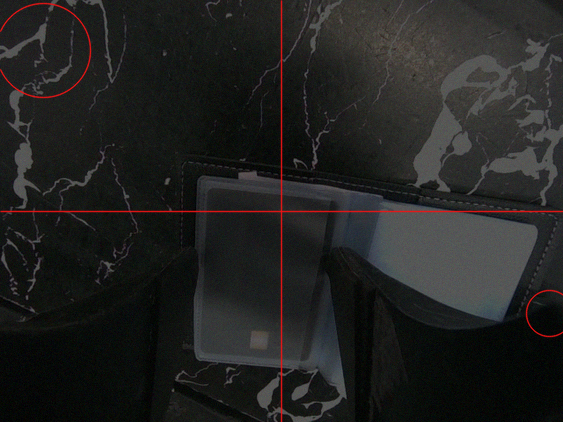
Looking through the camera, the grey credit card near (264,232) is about 14.7 cm away.
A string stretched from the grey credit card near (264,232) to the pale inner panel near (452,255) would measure 7.9 cm.
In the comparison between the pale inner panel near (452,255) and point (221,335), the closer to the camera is the pale inner panel near (452,255).
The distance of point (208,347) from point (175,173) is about 8.6 cm.
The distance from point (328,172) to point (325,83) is 3.5 cm.
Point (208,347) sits 17.0 cm from the camera.
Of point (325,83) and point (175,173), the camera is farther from point (175,173).
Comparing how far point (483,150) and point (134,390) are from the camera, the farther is point (483,150).
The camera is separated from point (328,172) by 14.3 cm.
